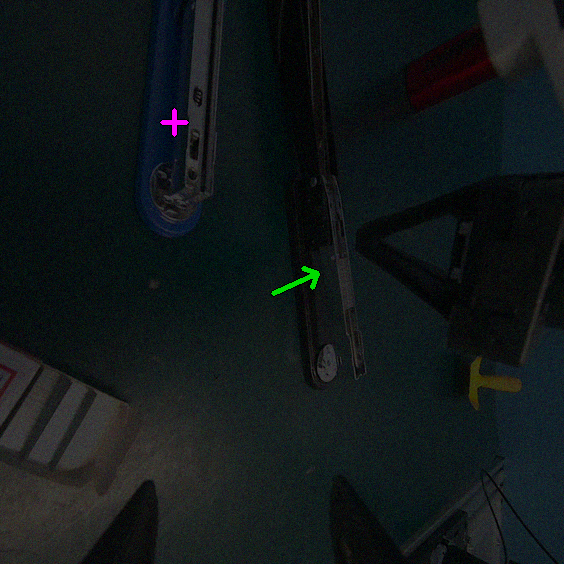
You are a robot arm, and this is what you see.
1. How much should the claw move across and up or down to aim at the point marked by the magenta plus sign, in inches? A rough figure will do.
Left by 1 inch and up by 4 inches
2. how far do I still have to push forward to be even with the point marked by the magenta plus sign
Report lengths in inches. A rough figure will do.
Approximately 5 inches
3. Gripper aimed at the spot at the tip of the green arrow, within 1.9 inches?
No
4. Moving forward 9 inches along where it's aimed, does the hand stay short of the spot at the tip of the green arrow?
No
